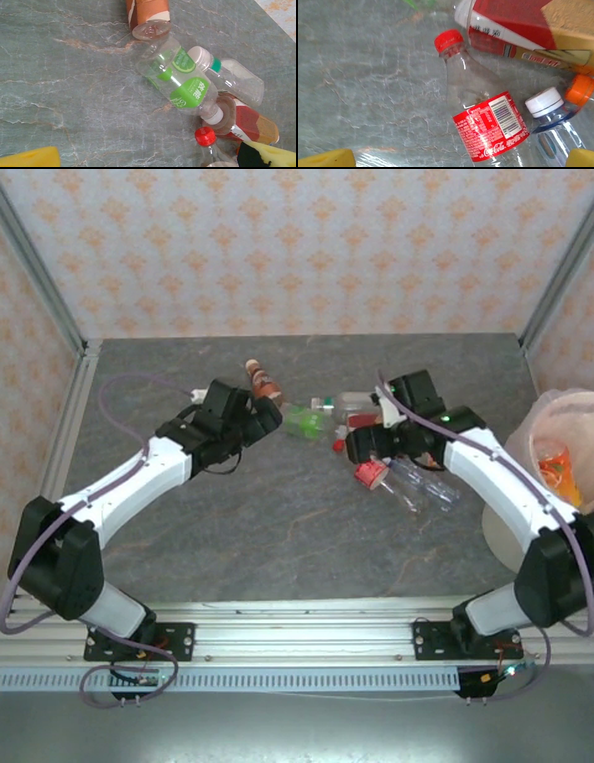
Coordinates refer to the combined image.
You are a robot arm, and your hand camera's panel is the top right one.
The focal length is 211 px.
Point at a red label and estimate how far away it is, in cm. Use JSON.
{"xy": [490, 127], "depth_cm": 17.9}
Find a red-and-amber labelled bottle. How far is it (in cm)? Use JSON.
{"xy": [543, 27], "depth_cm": 17.5}
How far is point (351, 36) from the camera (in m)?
0.281
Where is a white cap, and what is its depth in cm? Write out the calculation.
Pixel: (548, 108)
Endpoints: (529, 110), (559, 94)
Apparent size = √((559 − 529)² + (110 − 94)²) = 34 px
Actual size ≈ 3.1 cm
Depth = focal length × actual size ÷ apparent size = 211 × 3.1 ÷ 34 = 19.2 cm
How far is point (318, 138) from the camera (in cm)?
27.5
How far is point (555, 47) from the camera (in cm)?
18.0
